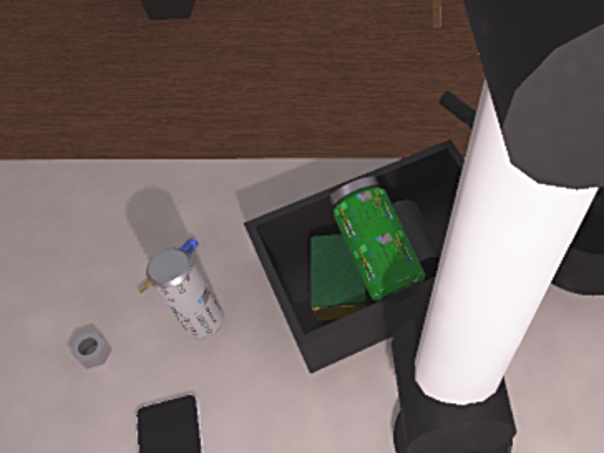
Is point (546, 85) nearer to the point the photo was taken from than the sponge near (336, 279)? Yep
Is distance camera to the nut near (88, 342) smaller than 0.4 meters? Nope
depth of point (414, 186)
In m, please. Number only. 0.976
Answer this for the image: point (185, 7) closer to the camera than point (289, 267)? Nope
